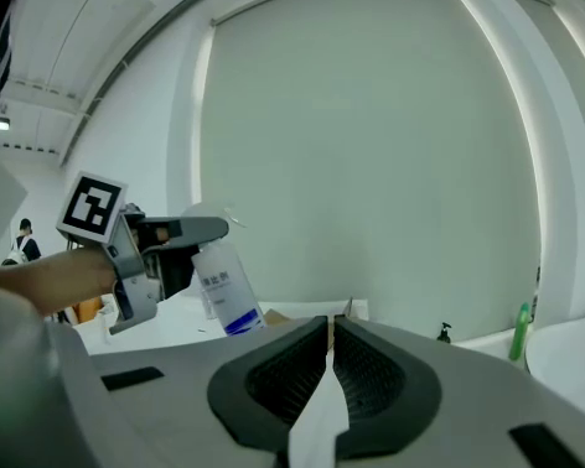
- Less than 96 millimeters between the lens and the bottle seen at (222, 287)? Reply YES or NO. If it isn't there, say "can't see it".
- NO.
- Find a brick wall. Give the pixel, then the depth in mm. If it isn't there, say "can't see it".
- can't see it
